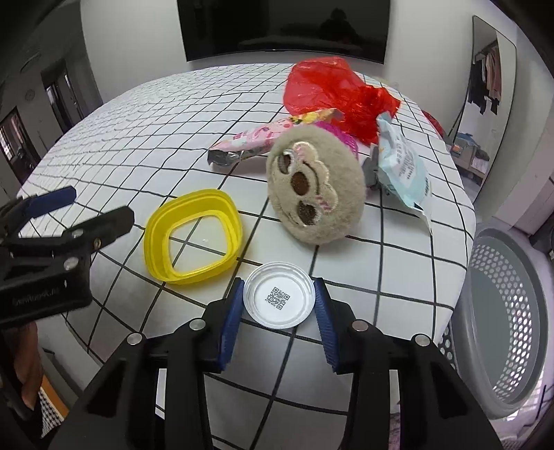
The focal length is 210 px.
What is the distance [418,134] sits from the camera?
250 millimetres

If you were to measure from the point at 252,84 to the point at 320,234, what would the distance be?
429 millimetres

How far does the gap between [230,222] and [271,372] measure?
0.108 meters

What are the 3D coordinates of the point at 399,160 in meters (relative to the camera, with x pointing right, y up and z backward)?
(0.085, 0.053, -0.125)

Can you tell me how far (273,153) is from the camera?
0.420ft

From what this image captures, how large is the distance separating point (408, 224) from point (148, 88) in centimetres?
90.8

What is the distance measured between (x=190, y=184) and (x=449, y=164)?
32.0 centimetres

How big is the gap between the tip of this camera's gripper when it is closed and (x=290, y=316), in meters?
0.018

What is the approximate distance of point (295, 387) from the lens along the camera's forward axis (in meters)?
0.093

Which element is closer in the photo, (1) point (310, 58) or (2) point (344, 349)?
(2) point (344, 349)

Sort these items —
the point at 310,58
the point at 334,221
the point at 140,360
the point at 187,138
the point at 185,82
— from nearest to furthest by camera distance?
the point at 140,360 < the point at 334,221 < the point at 187,138 < the point at 185,82 < the point at 310,58

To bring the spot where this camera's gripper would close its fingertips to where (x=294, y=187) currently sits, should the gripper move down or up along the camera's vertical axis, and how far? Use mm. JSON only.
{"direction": "up", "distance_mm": 64}

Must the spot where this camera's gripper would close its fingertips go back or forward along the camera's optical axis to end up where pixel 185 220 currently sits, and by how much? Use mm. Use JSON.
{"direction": "forward", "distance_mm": 31}

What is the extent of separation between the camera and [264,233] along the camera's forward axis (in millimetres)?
152

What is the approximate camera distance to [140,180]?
7.84 inches

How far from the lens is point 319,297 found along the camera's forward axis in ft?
0.341

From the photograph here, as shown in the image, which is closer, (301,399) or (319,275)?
(301,399)

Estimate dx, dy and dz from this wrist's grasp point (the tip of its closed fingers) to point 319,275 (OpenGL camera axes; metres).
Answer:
(0.025, 0.012, -0.002)

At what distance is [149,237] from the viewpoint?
0.136m

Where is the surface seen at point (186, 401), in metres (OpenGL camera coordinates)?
(-0.025, -0.045, -0.041)

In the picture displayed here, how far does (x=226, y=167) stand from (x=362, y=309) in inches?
6.71

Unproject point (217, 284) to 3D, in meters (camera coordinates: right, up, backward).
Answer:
(-0.039, -0.031, -0.130)

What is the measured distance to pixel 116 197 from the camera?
0.187 meters

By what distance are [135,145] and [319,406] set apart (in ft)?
1.235

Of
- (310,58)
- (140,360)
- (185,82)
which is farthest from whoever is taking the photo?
(310,58)

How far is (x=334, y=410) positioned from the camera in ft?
0.272

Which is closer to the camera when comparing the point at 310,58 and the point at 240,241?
the point at 240,241
